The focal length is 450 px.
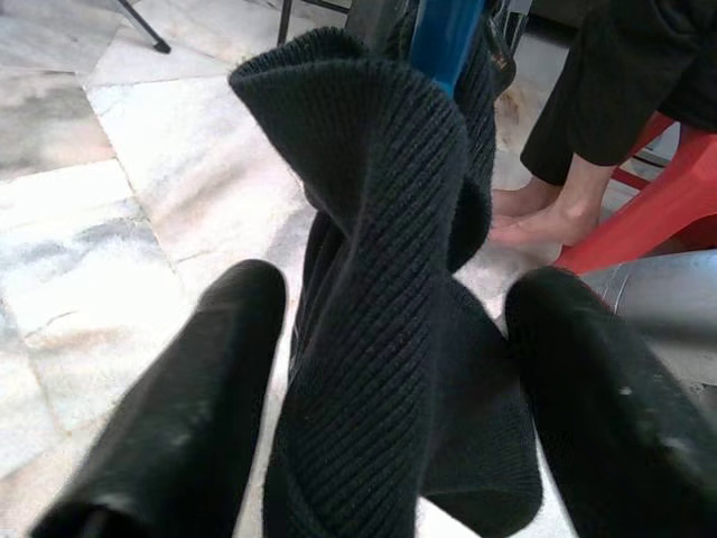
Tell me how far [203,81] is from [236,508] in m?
1.18

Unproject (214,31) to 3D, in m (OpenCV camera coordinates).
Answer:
(-0.383, -0.615, 1.153)

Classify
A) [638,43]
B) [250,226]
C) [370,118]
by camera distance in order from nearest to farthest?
[370,118], [638,43], [250,226]

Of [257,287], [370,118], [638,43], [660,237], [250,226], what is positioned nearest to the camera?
[370,118]

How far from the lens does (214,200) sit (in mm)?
934

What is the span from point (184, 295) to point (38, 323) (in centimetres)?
24.4

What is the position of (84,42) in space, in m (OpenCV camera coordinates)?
(-0.677, -0.553, 1.081)

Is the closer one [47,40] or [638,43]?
[638,43]

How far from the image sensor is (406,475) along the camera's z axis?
5.8 centimetres

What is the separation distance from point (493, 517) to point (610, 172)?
2.486ft

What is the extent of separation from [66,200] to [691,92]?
1.07 meters

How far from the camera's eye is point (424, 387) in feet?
0.20

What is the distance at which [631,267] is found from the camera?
1.098ft

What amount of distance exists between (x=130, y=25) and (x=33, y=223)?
23.54 inches

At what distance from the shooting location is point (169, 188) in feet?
3.05

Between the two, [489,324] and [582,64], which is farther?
[582,64]

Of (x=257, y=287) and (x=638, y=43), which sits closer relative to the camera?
(x=257, y=287)

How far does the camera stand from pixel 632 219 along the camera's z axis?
72.8 cm

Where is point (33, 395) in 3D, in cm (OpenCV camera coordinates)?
(-53.4, 20.3, 71.9)

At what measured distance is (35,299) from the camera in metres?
0.79

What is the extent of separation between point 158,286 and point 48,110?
513mm

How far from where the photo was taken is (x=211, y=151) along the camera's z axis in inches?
38.88

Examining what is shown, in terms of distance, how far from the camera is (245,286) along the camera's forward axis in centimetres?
8.5
